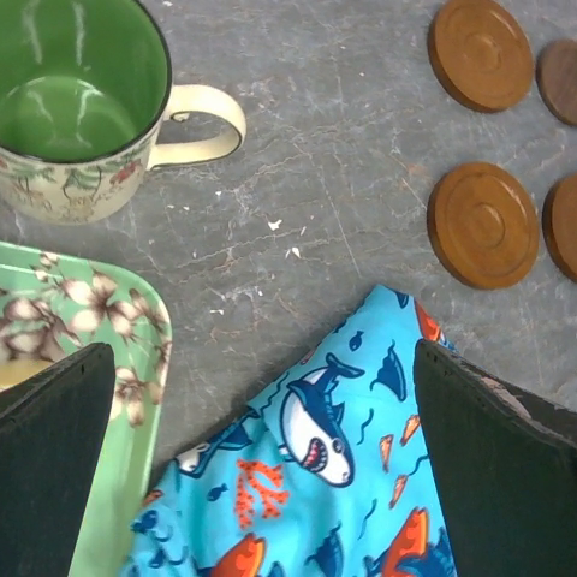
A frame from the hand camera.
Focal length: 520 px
[request] Swinging the camera right or left would put the green-lined mug closer to the centre of view. Which is it?
[A] left
[B] right
[reply] [A]
[request] If you cut the picture in two and binned the half with the green-lined mug, which half, right or left, did you bin?
[A] left
[B] right
[reply] [A]
[request] Sweeping your eyes across from the left edge, would the ringed brown coaster seen at column 481, row 210 be seen before or after the midpoint?
[A] before
[B] after
[reply] [B]
